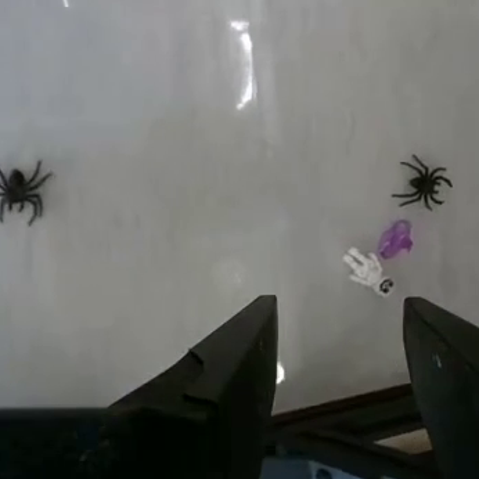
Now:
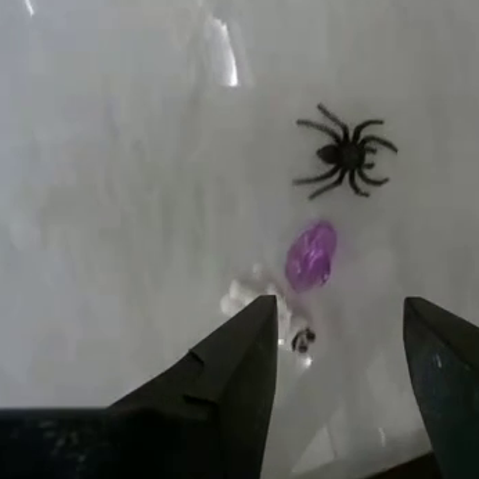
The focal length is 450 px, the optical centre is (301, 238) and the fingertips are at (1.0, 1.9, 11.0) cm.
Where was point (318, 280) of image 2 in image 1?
[397, 254]
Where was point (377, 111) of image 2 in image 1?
[444, 162]
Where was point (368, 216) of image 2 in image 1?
[431, 221]
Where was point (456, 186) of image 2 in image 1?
out of view
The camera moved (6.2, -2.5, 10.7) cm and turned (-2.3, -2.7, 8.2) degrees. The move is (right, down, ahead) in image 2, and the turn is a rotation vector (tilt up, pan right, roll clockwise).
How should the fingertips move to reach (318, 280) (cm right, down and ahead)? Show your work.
Same point in image 1: (397, 254)
Lens distortion: small
With the camera's turn undone = (397, 254) rotated by (2.3, 2.7, -8.2) degrees = (419, 221)
Shift in x = 419 - 318 = 101 px
Pixels from centre = 419 - 301 = 118 px
Depth = (focal length * move right - pixels from centre * move ahead) / shift = (450 * 6.2 - 118 * 10.7) / 101 = (2790 - 1262.6) / 101 = 1527.4 / 101 = 15.1 cm
Right of the camera = (x - centre x) * depth / focal length = (318 - 301) * 15.1 / 450 = 0.6 cm
Down from the camera = (y - centre y) * depth / focal length = (280 - 238) * 15.1 / 450 = 1.4 cm
From the fingertips = (right, down, depth) - fingertips = (0.6, 1.4, 15.1) - (1.0, 1.9, 11.0) = (-0.4, -0.5, 4.1) cm
Between the fingers? no
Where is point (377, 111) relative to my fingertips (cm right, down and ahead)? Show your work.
Same point in image 1: (444, 162)
Lens distortion: small
With the camera's turn undone = (444, 162) rotated by (2.3, 2.7, -8.2) degrees = (455, 120)
Shift in x = 455 - 377 = 78 px
Pixels from centre = 455 - 301 = 154 px
Depth = (focal length * move right - pixels from centre * move ahead) / shift = (450 * 6.2 - 154 * 10.7) / 78 = (2790 - 1647.8) / 78 = 1142.2 / 78 = 14.6 cm
Right of the camera = (x - centre x) * depth / focal length = (377 - 301) * 14.6 / 450 = 2.5 cm
Down from the camera = (y - centre y) * depth / focal length = (111 - 238) * 14.6 / 450 = -4.1 cm
From the fingertips = (right, down, depth) - fingertips = (2.5, -4.1, 14.6) - (1.0, 1.9, 11.0) = (1.5, -6.0, 3.6) cm
Between the fingers? no
